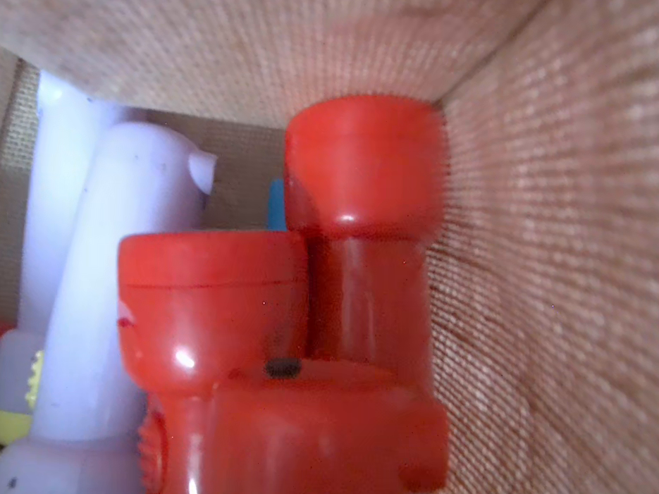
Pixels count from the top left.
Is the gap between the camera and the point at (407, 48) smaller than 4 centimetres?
No
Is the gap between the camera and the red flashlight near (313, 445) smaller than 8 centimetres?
Yes
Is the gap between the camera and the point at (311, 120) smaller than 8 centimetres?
No
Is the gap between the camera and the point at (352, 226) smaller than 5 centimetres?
No
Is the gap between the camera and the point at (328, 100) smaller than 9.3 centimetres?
No
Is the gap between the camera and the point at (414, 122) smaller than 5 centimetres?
No
